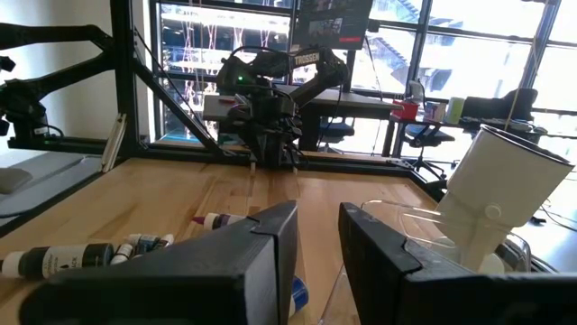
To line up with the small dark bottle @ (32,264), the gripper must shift left.
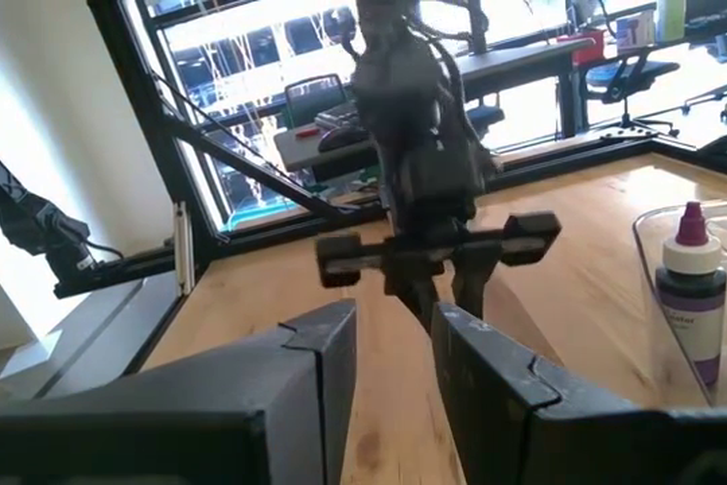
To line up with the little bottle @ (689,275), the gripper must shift right.
